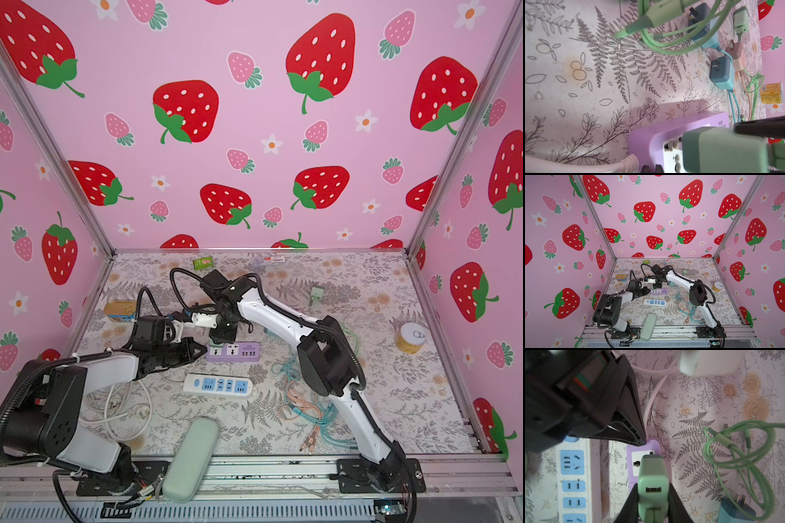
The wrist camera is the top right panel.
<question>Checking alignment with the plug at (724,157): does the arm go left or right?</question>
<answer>right</answer>
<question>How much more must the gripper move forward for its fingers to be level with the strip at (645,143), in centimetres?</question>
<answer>roughly 1.3 centimetres</answer>
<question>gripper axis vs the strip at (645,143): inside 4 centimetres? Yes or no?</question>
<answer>yes</answer>
